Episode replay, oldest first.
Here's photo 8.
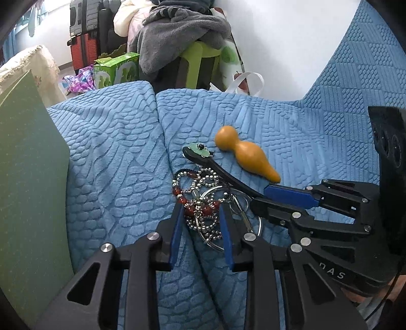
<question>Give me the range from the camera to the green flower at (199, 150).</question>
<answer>Looking through the camera, the green flower at (199, 150) is about 144 millimetres away.</answer>
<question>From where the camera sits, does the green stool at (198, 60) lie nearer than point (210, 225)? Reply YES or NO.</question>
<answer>NO.</answer>
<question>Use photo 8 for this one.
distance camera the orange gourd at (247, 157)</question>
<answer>Looking through the camera, the orange gourd at (247, 157) is about 152 millimetres away.</answer>
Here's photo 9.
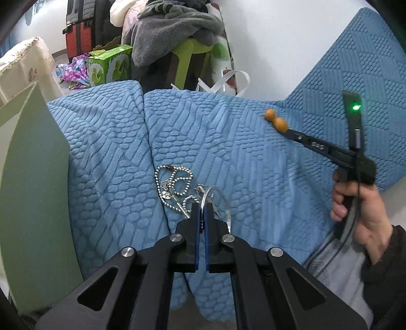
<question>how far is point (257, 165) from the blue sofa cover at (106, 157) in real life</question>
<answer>The vector from the blue sofa cover at (106, 157) to point (257, 165) has a length of 215 millimetres.</answer>
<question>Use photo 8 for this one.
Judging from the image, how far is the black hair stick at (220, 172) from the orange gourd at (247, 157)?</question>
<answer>A string stretched from the black hair stick at (220, 172) to the orange gourd at (247, 157) would measure 33 millimetres.</answer>
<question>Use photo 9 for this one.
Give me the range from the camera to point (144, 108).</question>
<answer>Seen from the camera, point (144, 108) lies at a depth of 217 millimetres.</answer>
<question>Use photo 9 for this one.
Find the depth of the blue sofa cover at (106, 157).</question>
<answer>Relative to the camera, the blue sofa cover at (106, 157) sits at a depth of 164 millimetres.</answer>
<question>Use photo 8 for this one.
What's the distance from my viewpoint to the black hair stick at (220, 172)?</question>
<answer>The distance between the lens and the black hair stick at (220, 172) is 143 millimetres.</answer>
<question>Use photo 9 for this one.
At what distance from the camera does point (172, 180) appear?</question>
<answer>By my estimate, point (172, 180) is 176 millimetres from the camera.</answer>
